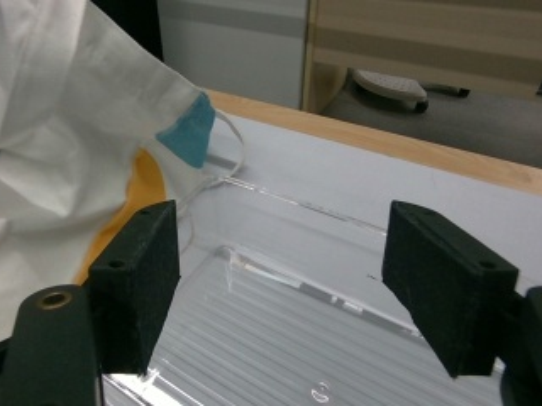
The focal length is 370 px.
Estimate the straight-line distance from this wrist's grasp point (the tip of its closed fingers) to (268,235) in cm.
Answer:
22.8

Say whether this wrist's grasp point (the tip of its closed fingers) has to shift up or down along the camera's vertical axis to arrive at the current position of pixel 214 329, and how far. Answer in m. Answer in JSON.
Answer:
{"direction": "down", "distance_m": 0.083}

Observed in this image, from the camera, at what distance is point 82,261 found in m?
0.270

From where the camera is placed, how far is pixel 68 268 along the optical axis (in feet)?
0.861

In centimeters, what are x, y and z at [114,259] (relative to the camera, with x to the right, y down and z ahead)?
(-3.0, 1.1, 7.0)

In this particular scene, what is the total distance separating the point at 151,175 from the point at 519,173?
42.5 centimetres

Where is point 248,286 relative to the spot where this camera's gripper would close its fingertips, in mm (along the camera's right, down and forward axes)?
(-21, 59, 182)

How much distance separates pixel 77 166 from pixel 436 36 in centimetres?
134.5

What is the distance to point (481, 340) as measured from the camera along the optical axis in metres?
0.072

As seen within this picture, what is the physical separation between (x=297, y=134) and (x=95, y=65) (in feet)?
0.938

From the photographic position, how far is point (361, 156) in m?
0.444

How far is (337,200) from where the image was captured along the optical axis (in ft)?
1.249

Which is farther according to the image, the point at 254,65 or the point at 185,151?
the point at 254,65

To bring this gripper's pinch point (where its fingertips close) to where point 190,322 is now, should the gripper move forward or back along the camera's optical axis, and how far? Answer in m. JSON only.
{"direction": "forward", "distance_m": 0.154}

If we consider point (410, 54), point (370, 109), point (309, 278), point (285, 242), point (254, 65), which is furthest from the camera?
point (370, 109)

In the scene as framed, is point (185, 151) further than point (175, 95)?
Yes

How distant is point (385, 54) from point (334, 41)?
0.652ft

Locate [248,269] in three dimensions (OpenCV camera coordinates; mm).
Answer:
(-20, 56, 309)

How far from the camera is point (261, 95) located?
1.677 meters

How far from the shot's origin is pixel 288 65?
1538 mm

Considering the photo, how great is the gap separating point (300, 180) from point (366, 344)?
192mm

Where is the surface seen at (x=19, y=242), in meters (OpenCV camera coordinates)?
(-0.171, 0.027, 0.238)

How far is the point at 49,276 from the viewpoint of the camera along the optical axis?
25.0cm

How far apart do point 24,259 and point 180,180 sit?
0.142m

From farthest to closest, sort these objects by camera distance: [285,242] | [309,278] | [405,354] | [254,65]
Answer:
[254,65] > [285,242] > [309,278] > [405,354]

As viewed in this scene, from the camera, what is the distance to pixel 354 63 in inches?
56.99

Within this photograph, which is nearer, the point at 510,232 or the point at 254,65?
the point at 510,232
